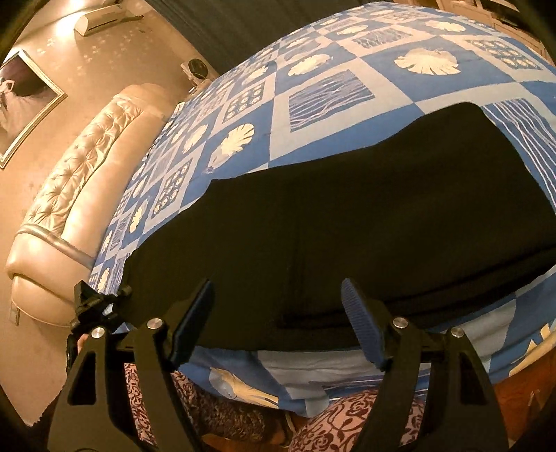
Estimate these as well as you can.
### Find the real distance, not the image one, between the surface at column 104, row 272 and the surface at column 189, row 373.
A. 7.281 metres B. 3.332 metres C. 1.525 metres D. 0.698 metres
D. 0.698 metres

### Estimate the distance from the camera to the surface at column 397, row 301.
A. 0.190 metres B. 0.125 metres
B. 0.125 metres

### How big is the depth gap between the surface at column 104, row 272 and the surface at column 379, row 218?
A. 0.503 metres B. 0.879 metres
A. 0.503 metres

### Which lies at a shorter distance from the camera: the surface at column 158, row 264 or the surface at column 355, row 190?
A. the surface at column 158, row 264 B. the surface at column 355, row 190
B. the surface at column 355, row 190

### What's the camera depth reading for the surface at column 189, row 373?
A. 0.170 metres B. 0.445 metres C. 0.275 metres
C. 0.275 metres

